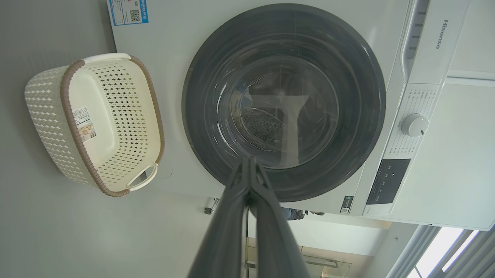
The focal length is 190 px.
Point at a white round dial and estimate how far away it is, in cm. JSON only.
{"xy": [414, 125], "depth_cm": 39.2}
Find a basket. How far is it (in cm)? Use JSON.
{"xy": [42, 100], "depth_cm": 28.2}
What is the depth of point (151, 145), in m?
0.526
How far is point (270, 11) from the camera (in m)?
0.391
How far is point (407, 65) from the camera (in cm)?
36.8
